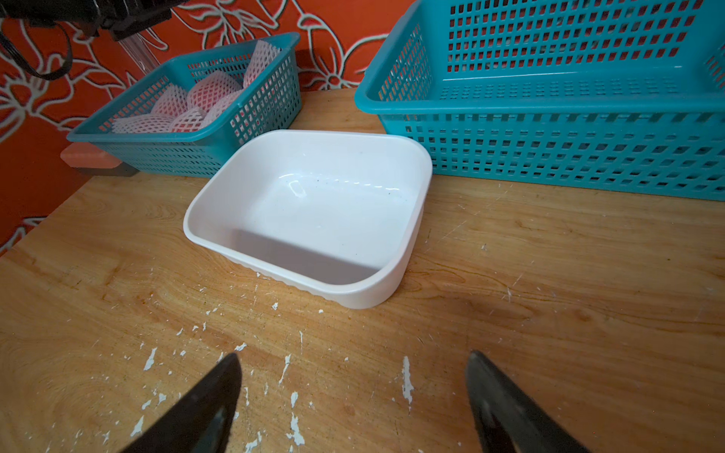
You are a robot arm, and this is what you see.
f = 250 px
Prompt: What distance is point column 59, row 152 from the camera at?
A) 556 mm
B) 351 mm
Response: A

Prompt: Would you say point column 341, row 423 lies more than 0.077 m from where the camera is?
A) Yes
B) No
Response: A

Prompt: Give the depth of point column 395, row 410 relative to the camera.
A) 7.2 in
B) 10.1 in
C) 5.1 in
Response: A

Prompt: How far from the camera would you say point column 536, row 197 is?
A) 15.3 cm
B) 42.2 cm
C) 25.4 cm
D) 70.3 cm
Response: C

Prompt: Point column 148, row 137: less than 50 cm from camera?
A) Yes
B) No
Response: A

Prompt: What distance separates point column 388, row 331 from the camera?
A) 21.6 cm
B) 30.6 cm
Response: A

